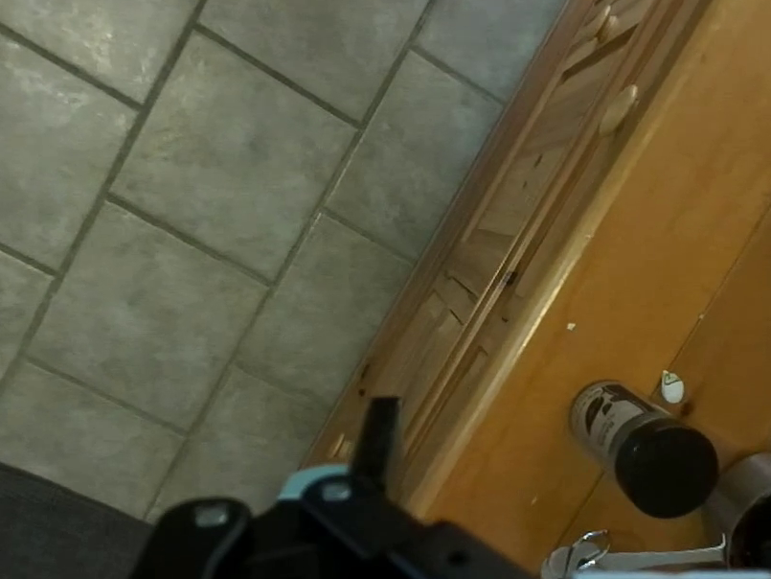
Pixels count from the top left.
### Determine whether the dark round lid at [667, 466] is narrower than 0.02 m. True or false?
false

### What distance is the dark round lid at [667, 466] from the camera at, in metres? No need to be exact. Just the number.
0.30

